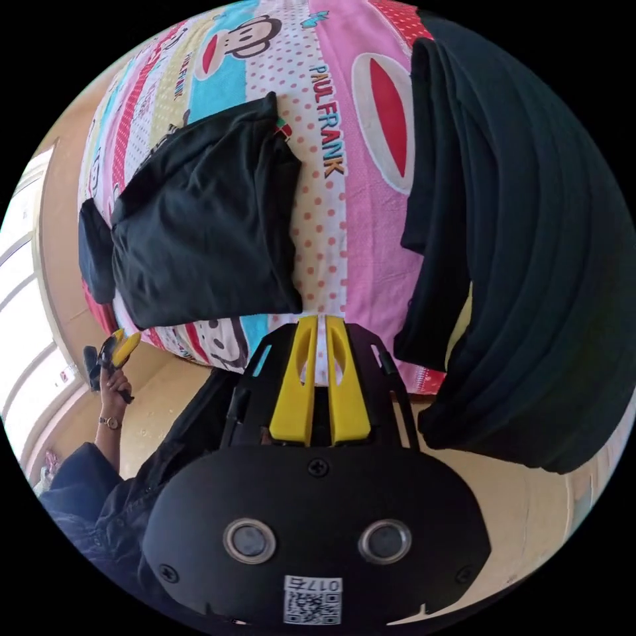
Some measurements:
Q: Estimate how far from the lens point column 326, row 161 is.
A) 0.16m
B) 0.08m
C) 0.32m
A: A
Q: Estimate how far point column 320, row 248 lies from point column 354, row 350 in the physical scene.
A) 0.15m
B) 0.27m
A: A
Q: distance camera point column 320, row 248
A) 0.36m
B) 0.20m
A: B
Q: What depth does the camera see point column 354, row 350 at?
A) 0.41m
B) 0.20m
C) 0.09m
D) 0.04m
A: C
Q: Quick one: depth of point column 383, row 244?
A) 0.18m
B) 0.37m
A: A
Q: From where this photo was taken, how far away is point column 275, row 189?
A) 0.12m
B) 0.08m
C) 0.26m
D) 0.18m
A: D
